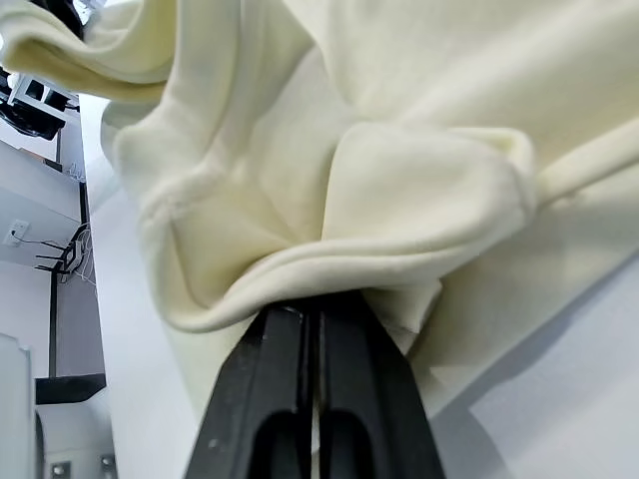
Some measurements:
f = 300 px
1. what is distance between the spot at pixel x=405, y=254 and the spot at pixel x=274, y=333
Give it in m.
Looks like 0.033 meters.
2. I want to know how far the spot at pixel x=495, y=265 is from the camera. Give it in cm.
It's roughly 7.5 centimeters from the lens.
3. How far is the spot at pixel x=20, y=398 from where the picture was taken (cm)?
That's 13.3 centimeters.
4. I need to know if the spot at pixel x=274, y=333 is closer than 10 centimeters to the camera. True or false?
True
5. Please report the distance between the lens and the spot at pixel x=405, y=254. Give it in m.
Maybe 0.068 meters.
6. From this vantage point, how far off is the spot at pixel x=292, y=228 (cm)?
Estimated at 9.1 centimeters.
